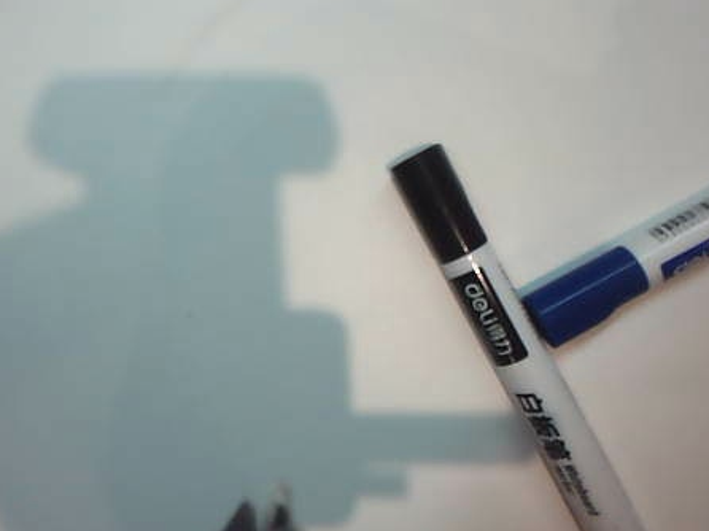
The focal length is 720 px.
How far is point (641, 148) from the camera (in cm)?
21.0
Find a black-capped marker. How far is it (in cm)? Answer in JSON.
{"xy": [569, 449], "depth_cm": 19.6}
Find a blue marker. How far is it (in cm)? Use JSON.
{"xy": [581, 293], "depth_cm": 19.6}
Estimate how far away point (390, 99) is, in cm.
21.0
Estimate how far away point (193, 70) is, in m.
0.211
